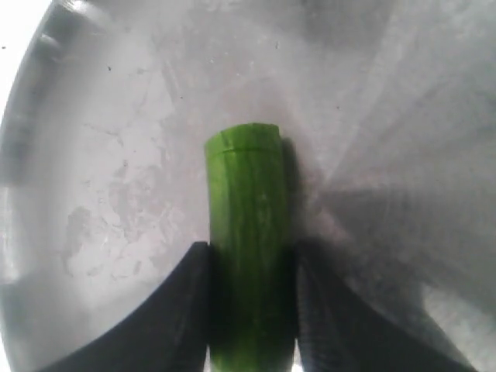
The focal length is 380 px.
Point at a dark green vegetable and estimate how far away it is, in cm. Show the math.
Location: (252, 337)
Opposite edges: (214, 248), (287, 247)
Size in the image = √((287 − 214)² + (248 − 247)²) = 73 px
True size ≈ 2.0 cm
Distance = focal length × true size ÷ size in the image = 380 × 2.0 ÷ 73 = 10.4 cm
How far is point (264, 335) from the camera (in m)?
0.098
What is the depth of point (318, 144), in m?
0.117
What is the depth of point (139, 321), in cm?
7.5
